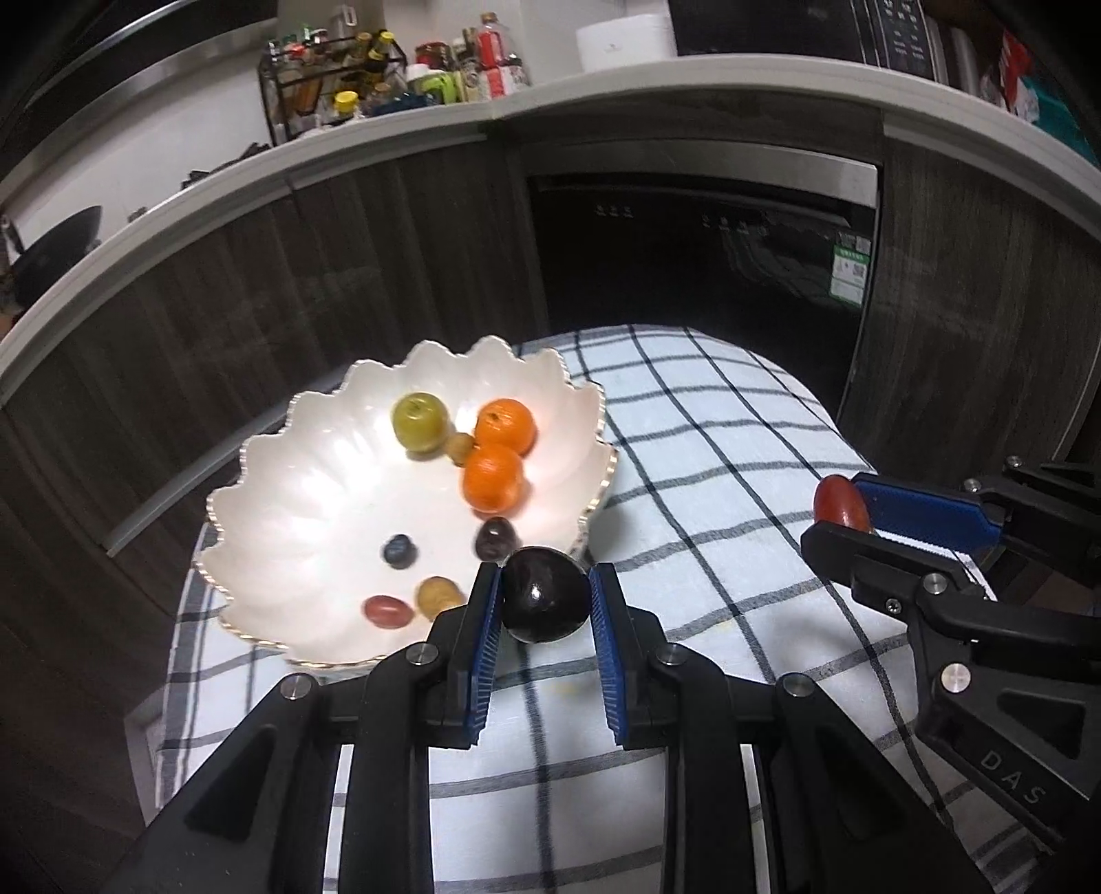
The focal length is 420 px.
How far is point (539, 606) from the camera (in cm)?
11.0
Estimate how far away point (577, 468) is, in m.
0.264
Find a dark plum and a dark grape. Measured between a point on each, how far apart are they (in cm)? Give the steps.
Dark plum: pixel (546, 604), depth ~ 11.0 cm
Dark grape: pixel (494, 538), depth ~ 23.7 cm
Gap in the image plane ~ 2.9 cm
Depth gap = 23.7 - 11.0 = 12.7 cm
Straight-line distance = sqrt(gap in the image plane**2 + depth gap**2) = sqrt(2.9**2 + 12.7**2) = 13.0 cm
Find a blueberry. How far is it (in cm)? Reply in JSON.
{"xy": [400, 551], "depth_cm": 25.0}
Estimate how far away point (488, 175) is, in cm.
63.6
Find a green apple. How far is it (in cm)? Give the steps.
Location: (420, 420)
Edge pixels: (411, 393), (433, 457)
Size in pixels = sqrt((433 - 411)**2 + (457 - 393)**2) = 68 px
True size ~ 5.4 cm
Distance from the camera = focal length * true size / size in pixels = 420 * 5.4 / 68 = 33.4 cm
